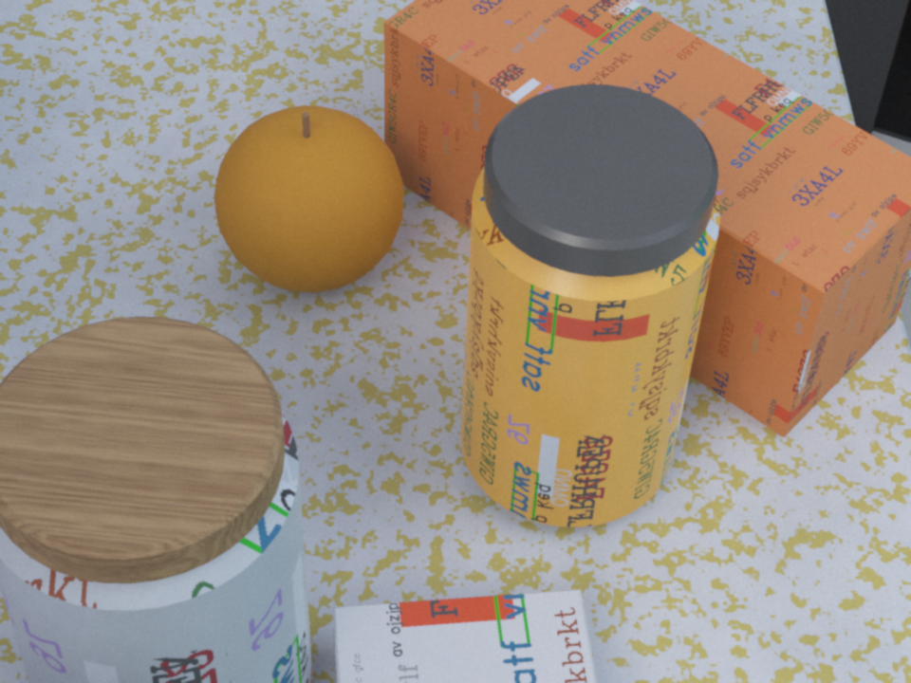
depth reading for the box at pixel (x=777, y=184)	0.603 m
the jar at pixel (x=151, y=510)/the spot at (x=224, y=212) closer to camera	the jar at pixel (x=151, y=510)
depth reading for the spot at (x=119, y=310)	0.662 m
